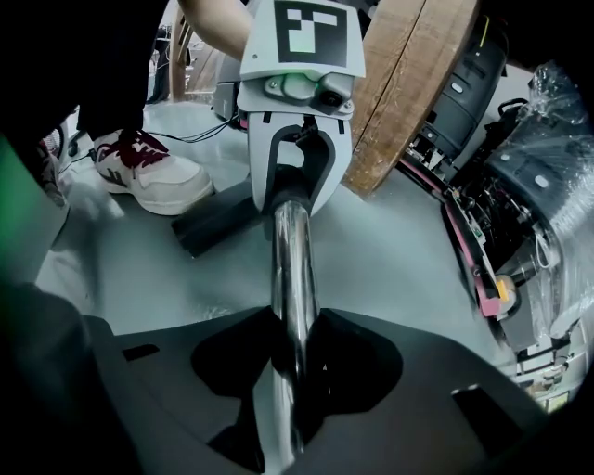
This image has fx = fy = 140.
the floor nozzle camera distance = 13.7 cm
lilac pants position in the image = not in this picture
